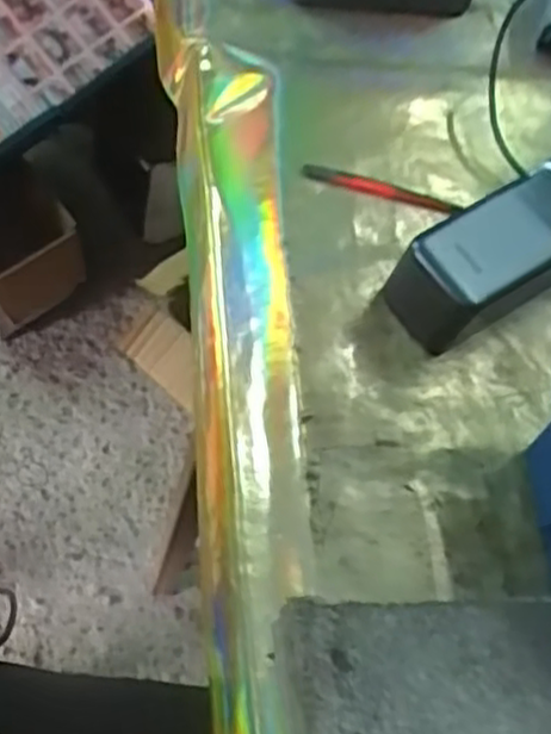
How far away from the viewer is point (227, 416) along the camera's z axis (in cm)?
46.5

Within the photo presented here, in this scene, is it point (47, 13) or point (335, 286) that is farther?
point (47, 13)

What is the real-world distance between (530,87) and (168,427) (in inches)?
22.59

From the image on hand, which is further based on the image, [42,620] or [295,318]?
[42,620]

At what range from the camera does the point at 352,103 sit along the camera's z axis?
1.887ft

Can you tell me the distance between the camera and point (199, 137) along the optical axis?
0.572 m

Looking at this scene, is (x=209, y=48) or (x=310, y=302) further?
(x=209, y=48)

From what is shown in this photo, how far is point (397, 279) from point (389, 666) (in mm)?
223

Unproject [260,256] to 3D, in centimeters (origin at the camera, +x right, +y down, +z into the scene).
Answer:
(-1.1, -6.4, 50.5)

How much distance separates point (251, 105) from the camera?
55.5 centimetres

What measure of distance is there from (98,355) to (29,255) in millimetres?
180

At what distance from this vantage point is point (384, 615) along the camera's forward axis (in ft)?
1.163

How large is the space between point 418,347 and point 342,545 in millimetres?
129

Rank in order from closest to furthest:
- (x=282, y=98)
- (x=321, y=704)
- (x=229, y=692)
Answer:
(x=321, y=704) → (x=229, y=692) → (x=282, y=98)

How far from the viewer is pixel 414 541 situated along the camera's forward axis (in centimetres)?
43.2

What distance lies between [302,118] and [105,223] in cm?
59.0

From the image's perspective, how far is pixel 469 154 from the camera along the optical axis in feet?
1.858

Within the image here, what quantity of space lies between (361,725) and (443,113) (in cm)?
40.0

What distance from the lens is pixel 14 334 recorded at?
1.011 meters

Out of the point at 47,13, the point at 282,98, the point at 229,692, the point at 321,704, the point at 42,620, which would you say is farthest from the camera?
the point at 47,13

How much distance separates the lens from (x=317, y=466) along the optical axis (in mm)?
444

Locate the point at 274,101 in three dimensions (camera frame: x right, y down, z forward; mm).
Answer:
(-4, -162, 545)

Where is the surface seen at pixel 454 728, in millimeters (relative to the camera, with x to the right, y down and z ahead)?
(75, 152, 335)
